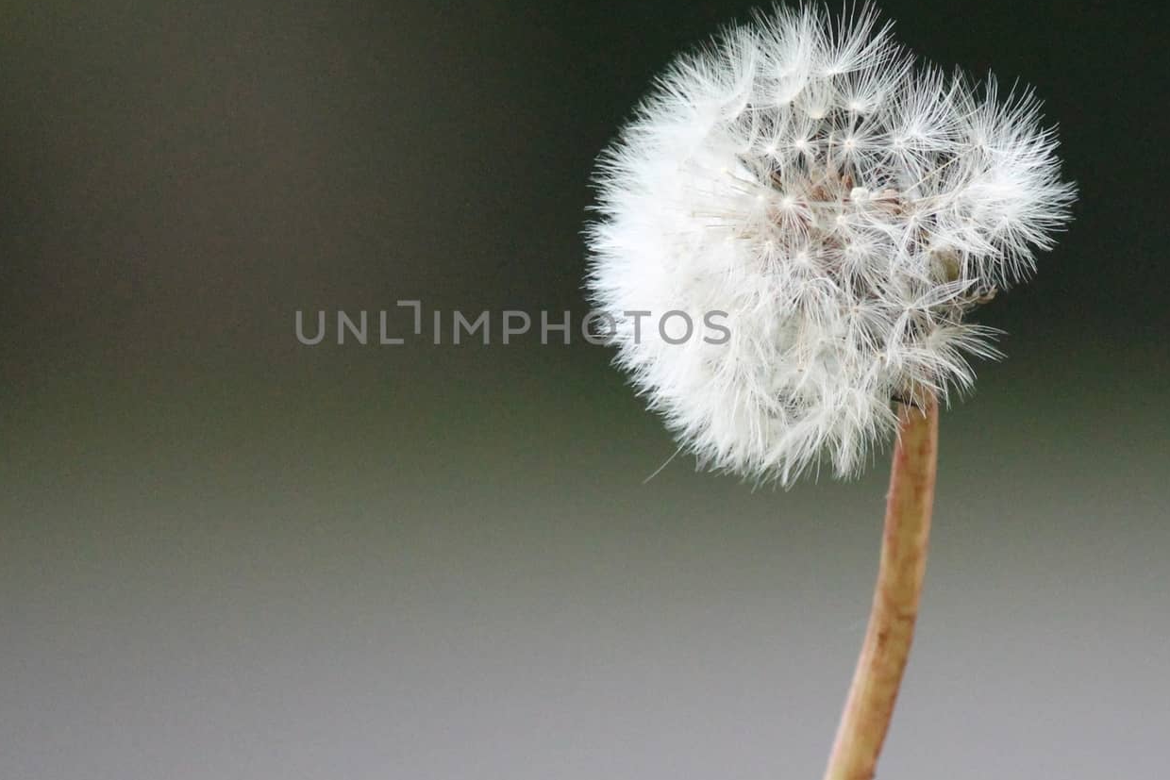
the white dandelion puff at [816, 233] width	4 cm
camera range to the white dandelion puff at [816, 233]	11 cm
